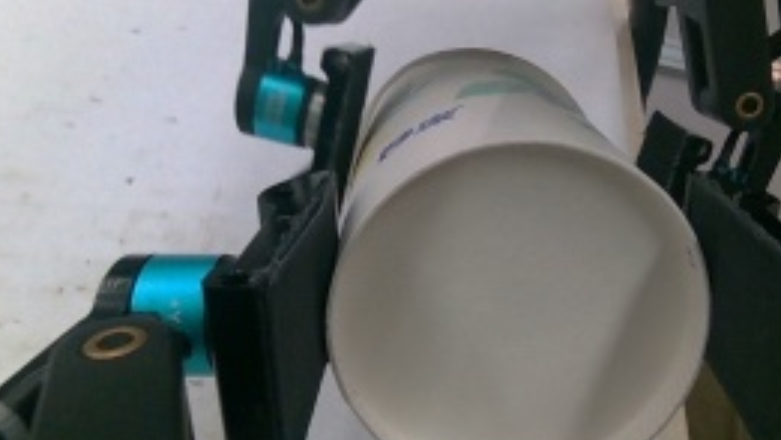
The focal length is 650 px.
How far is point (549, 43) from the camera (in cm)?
32.0
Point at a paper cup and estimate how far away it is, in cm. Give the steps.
Location: (519, 297)
Endpoints: (345, 246), (707, 309)
Apparent span = √((707 - 345)² + (309 - 246)²) = 367 px
Physical span ≈ 5.0 cm
Depth = focal length · physical span / apparent span = 650 · 5.0 / 367 = 8.9 cm
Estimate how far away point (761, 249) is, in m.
0.08
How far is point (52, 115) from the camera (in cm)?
25.6
